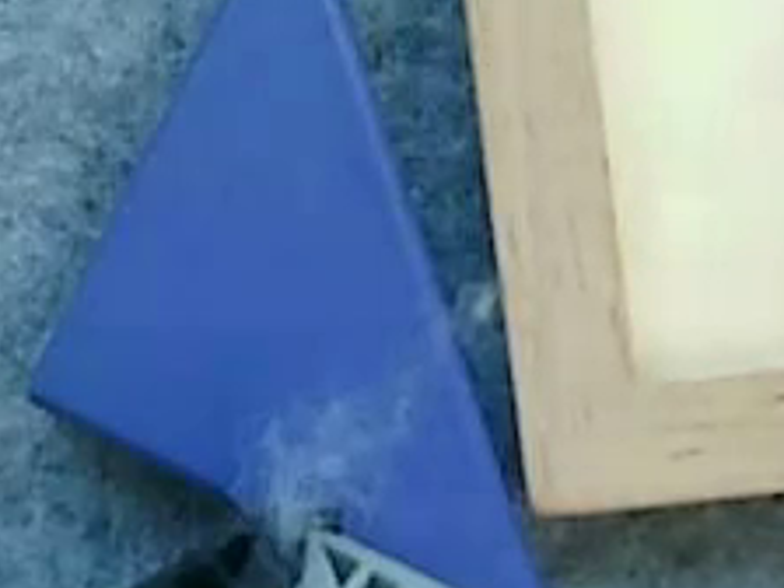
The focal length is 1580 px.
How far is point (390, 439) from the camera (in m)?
0.120
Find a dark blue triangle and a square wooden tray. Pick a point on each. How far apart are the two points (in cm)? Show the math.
Dark blue triangle: at (267, 274), depth ~ 12.2 cm
Square wooden tray: at (488, 12), depth ~ 12.6 cm
Offset across the image ~ 2.7 cm
Depth offset = 12.6 - 12.2 = 0.4 cm
Total distance = sqrt(offset across the image**2 + depth offset**2) = sqrt(2.7**2 + 0.4**2) = 2.7 cm
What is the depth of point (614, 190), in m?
0.125
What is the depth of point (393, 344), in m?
0.121
